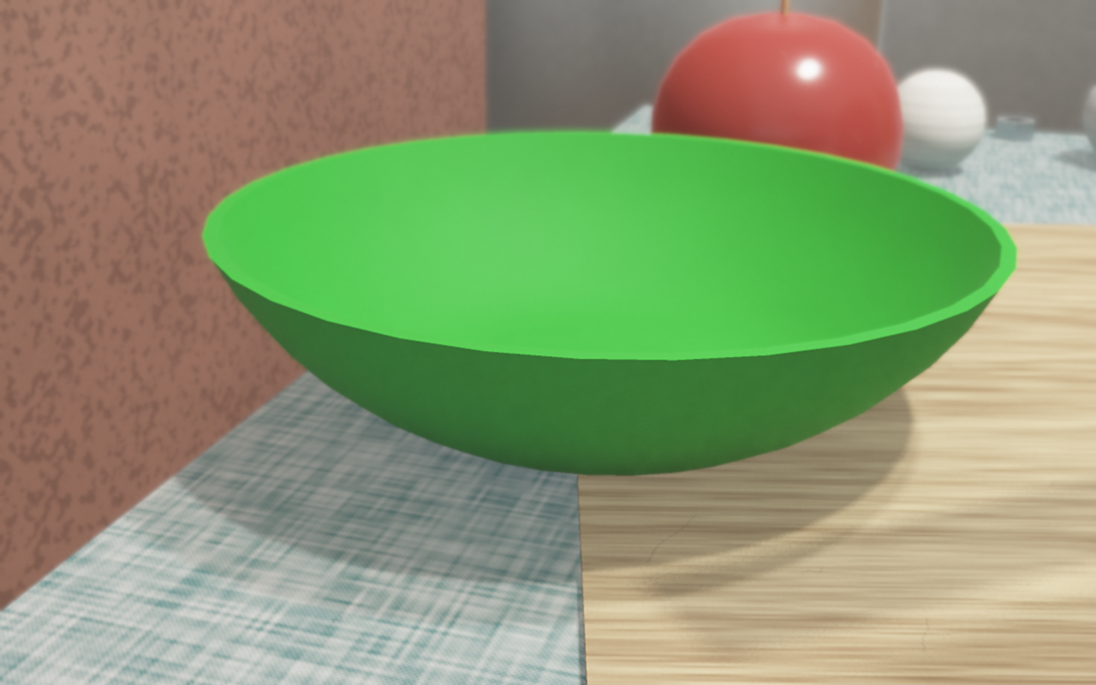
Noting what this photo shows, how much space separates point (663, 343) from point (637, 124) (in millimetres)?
300

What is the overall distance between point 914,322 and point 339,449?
0.121m

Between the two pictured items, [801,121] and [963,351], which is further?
[801,121]

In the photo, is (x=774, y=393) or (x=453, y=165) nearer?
(x=774, y=393)

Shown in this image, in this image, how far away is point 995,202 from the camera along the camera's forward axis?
1.500ft

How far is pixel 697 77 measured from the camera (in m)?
0.359

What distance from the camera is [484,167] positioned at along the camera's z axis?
0.334 meters

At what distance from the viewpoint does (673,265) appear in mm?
327

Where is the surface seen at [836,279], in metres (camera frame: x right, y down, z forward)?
(0.070, -0.015, 0.301)

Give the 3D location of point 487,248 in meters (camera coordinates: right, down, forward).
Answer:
(-0.016, -0.025, 0.327)

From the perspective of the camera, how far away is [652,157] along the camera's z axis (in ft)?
1.111

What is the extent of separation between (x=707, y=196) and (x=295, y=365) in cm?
21.7

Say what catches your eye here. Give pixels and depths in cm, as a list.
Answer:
- ball (939,121): 47.6 cm
- bowl (608,285): 32.6 cm

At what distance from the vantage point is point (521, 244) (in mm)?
331

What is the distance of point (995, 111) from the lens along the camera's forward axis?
3.187 m

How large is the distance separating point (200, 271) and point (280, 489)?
190mm

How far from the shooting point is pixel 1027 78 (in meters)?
3.148

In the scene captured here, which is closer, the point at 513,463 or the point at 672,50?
the point at 513,463
